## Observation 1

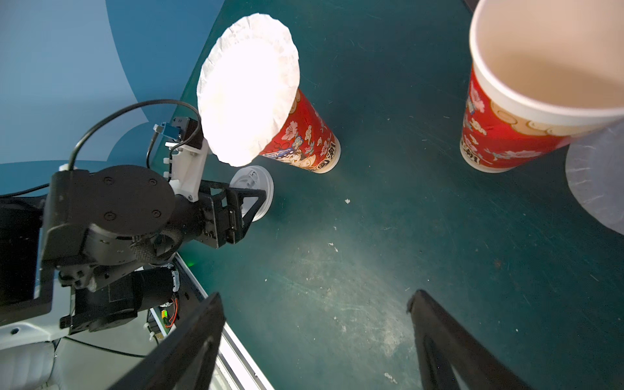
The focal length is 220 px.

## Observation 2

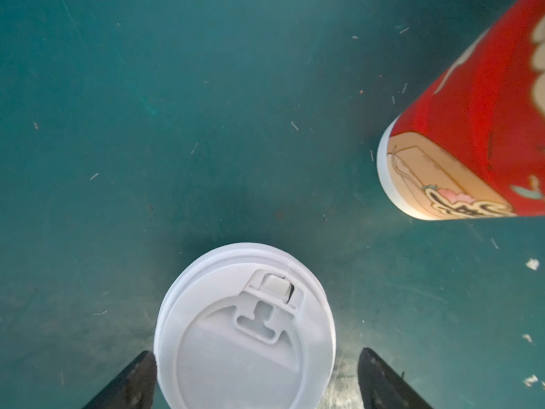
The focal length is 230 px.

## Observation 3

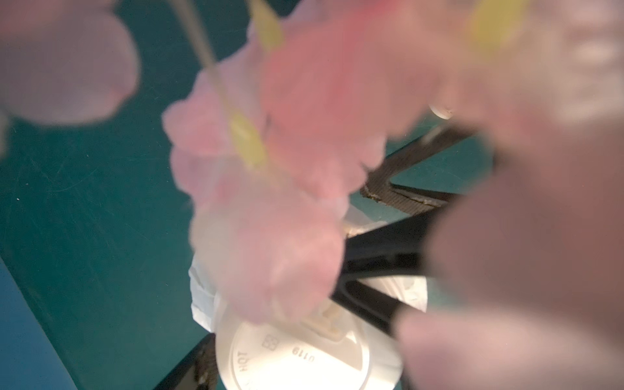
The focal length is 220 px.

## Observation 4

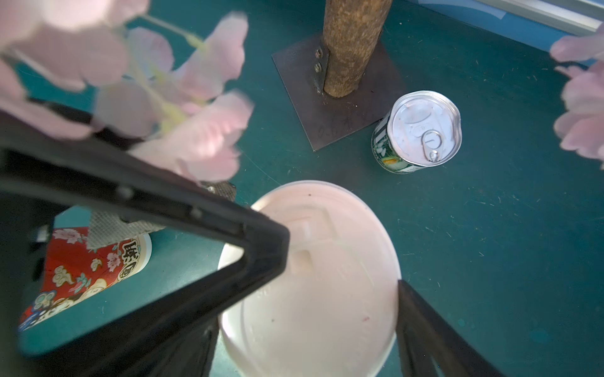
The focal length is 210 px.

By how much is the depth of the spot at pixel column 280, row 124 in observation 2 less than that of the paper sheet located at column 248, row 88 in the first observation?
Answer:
1.6 inches
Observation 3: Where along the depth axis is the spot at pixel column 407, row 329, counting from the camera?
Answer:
about 3.1 inches
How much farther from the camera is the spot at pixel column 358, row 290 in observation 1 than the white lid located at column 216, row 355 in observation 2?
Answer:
6.8 inches
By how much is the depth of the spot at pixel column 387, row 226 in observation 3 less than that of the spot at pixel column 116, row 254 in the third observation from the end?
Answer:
1.5 inches
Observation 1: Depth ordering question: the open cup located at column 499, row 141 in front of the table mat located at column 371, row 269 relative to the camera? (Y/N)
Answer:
Y
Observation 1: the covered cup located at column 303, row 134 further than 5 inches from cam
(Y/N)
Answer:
Y
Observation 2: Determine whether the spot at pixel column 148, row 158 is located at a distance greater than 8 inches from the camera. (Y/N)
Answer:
N
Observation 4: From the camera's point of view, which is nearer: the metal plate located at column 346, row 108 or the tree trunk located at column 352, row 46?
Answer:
the tree trunk
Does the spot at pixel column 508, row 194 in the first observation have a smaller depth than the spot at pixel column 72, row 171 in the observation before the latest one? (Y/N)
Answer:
Y
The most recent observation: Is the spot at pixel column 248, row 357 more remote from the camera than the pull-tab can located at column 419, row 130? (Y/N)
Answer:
N
